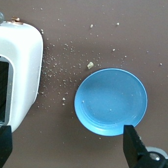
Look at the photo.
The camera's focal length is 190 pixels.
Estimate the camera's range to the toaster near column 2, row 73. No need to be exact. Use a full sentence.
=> Relative to the camera, the toaster near column 2, row 73 sits at a depth of 391 millimeters.
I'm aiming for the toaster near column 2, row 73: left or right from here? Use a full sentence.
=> With the gripper as reference, the toaster near column 2, row 73 sits to the left.
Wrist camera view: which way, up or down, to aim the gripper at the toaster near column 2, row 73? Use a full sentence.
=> From the wrist cam's viewpoint, getting the tool on the toaster near column 2, row 73 means going up.
